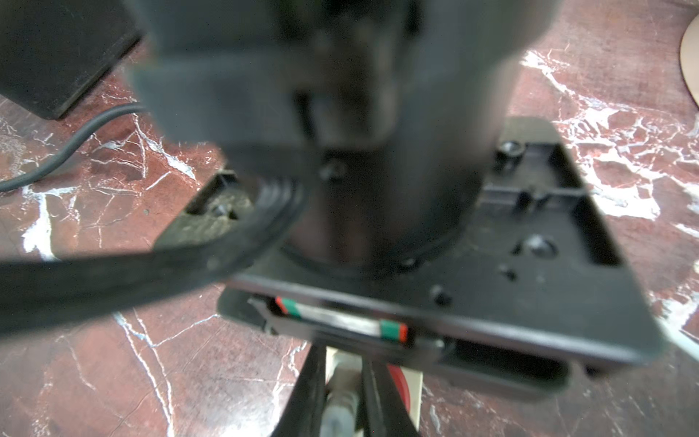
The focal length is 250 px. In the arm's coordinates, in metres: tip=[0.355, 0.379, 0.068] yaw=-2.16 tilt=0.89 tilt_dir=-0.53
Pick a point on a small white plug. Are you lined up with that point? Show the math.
Small white plug: at (341, 401)
Going straight down, the gripper lands at: (352, 349)
Gap right in the picture ≈ 0.001 m
Gap up in the picture ≈ -0.008 m
Picture right, in the arm's axes = (cos(yaw), sin(yaw)) = (cos(-2.16), sin(-2.16)) = (-0.556, -0.831)
Picture up, in the arm's axes = (-sin(yaw), cos(yaw)) = (0.831, -0.556)
Move = gap right * picture right + gap up * picture up = 0.001 * (-0.556, -0.831) + (-0.008) * (0.831, -0.556) = (-0.007, 0.004) m
Target = tip + move = (0.355, 0.379) + (-0.007, 0.004) = (0.348, 0.383) m
Length of the move = sqrt((-0.007)^2 + 0.004^2) = 0.008 m
Lined up (within 0.02 m)? 0.008 < 0.02, so yes
